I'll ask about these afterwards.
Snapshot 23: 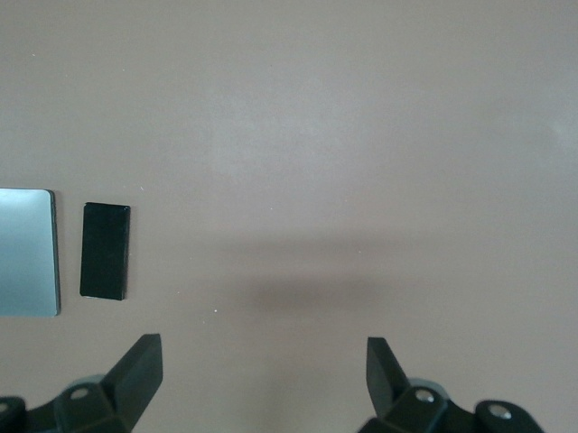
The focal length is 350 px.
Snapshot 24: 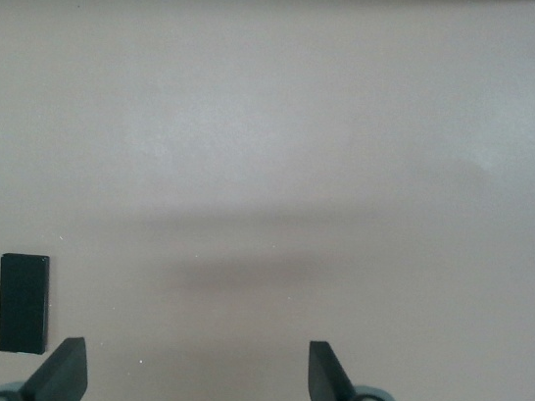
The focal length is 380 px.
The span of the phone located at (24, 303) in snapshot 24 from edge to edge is 0.075 metres.
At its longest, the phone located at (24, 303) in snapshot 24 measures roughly 0.158 metres.
